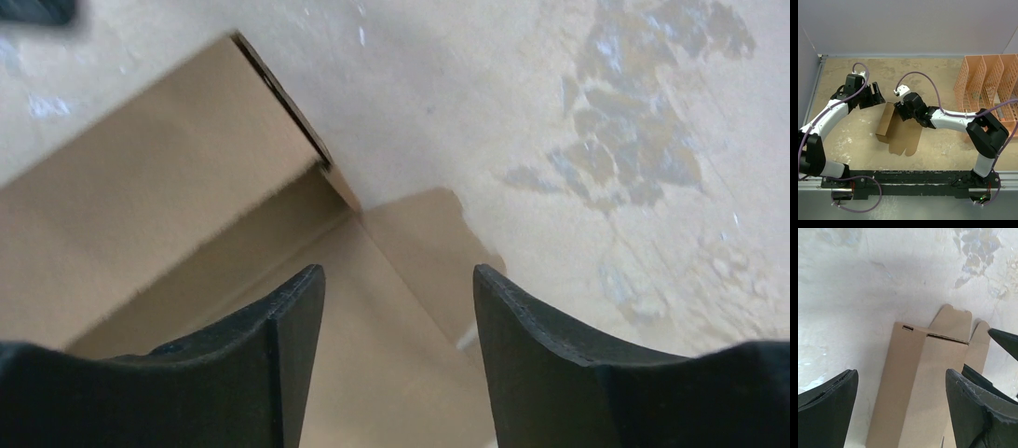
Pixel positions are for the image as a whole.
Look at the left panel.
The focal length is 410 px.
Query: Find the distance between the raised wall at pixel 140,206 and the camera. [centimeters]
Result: About 11.1 centimeters
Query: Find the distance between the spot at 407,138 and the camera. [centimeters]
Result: About 21.5 centimeters
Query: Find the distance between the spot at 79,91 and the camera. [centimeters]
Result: About 20.1 centimeters
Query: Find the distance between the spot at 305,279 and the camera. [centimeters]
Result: About 12.3 centimeters
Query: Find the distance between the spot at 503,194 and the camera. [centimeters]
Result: About 21.8 centimeters
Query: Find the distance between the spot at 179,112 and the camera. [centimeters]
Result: About 11.4 centimeters
